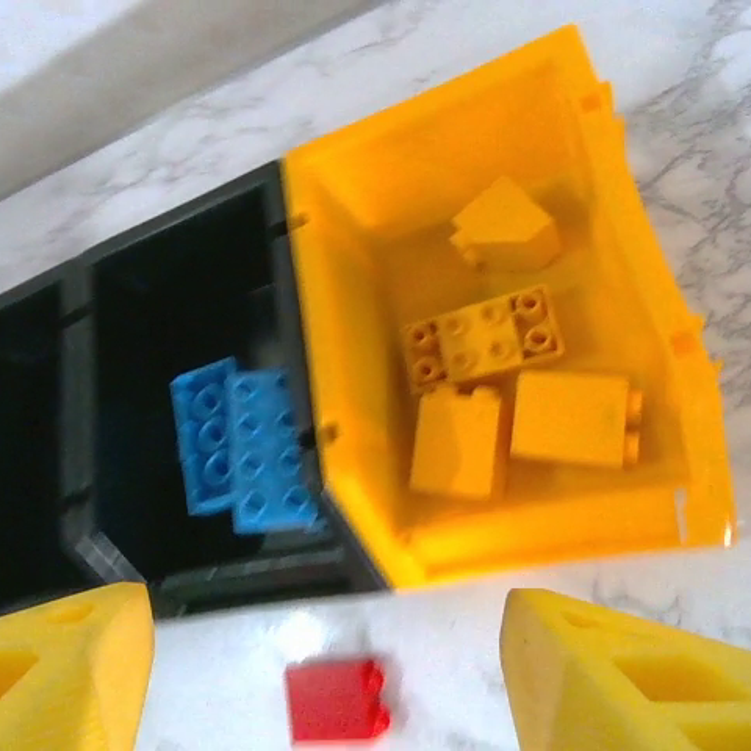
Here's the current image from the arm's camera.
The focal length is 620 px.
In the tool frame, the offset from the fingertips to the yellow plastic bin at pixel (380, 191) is 2 cm right, 3 cm up and 22 cm forward.
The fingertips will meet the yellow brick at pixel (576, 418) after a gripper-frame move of 9 cm right, 3 cm down and 13 cm forward.
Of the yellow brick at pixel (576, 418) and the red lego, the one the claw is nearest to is the yellow brick.
